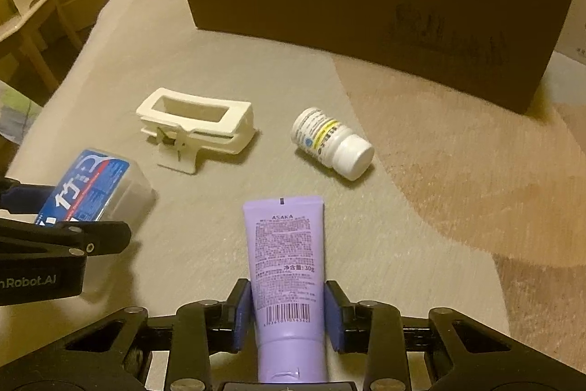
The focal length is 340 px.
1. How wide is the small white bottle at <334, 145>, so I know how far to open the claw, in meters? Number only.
0.026
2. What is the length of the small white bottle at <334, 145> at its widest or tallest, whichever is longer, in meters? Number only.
0.051
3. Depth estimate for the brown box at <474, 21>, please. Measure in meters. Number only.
0.186
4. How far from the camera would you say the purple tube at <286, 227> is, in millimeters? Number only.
153
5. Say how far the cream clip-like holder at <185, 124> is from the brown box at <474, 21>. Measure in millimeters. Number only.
210
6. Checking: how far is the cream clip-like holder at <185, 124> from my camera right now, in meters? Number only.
0.208
